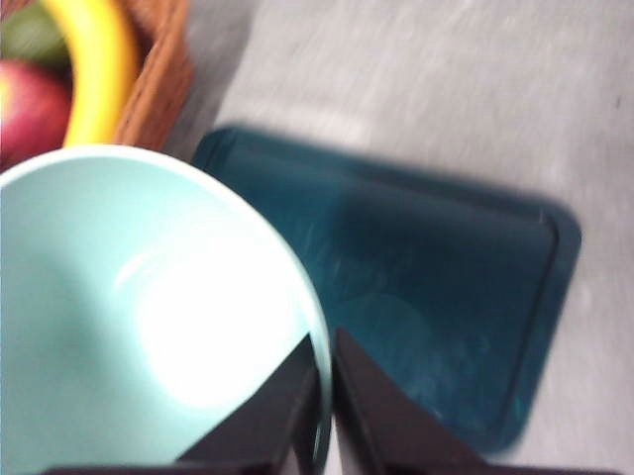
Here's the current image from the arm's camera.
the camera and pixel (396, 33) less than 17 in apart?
Yes.
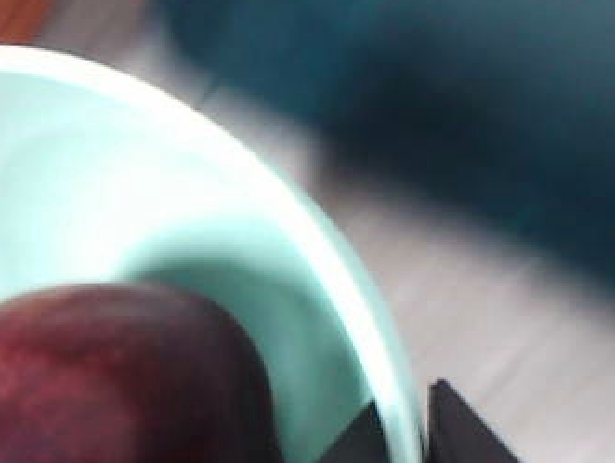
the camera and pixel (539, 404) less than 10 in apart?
Yes.
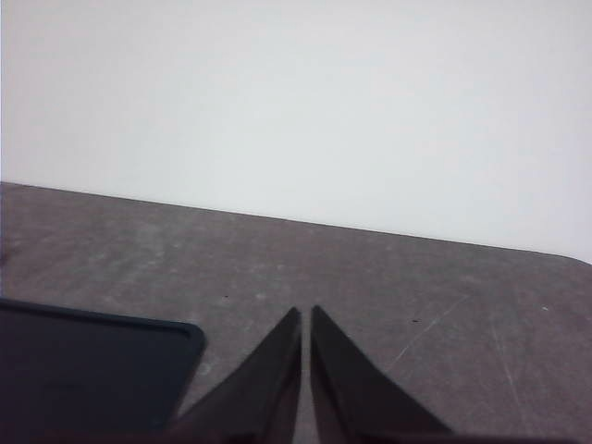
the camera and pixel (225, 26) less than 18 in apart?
No.
